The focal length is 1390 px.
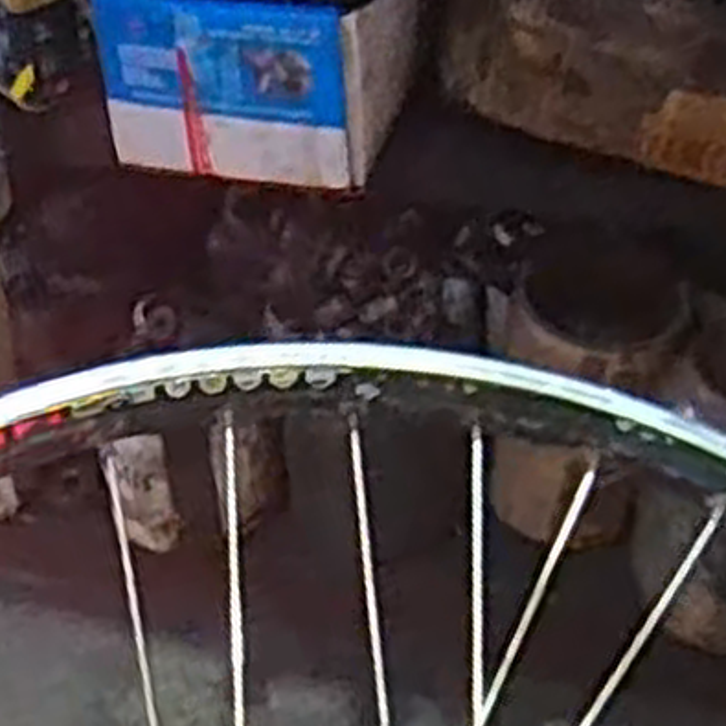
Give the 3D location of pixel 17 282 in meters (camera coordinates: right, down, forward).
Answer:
(-0.321, -0.075, 1.273)

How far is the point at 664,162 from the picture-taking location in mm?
908

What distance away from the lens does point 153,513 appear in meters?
1.159

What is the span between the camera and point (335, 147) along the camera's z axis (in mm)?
953

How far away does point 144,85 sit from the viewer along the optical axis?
0.953 m

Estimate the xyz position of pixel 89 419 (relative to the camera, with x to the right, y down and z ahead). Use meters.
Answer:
(-0.101, 0.021, 0.509)

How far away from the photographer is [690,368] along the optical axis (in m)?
1.015

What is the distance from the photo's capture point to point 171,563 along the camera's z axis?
3.858 feet

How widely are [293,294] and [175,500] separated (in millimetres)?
207

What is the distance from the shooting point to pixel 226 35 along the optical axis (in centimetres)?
89.8

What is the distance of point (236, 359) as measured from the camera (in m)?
0.517

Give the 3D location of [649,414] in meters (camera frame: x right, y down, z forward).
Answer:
(0.104, 0.018, 0.524)

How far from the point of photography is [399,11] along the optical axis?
91.3cm
